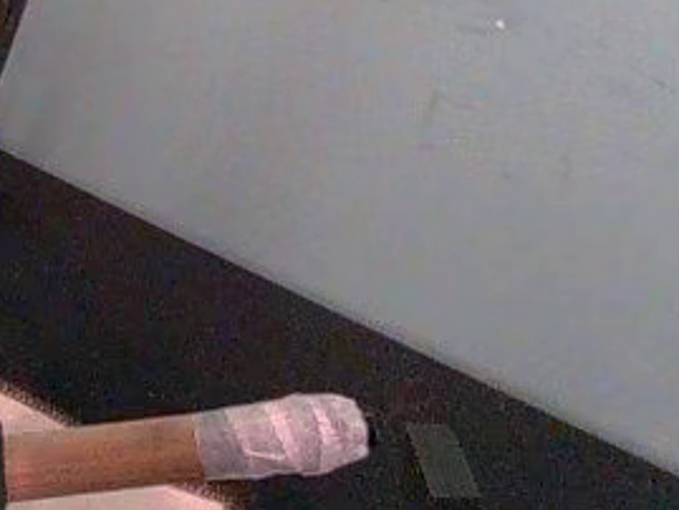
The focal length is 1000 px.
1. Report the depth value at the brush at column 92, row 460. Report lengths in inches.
Approximately 7.8 in.
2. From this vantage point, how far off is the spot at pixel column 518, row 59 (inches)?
Approximately 16.9 in.
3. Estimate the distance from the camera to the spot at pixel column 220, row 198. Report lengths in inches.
Approximately 18.6 in.
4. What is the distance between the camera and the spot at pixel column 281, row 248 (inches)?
Approximately 19.0 in.
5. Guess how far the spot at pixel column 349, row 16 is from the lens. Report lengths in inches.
Approximately 16.8 in.
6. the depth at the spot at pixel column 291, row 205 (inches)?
Approximately 18.5 in.
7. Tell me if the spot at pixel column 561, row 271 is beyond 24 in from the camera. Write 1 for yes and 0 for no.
0
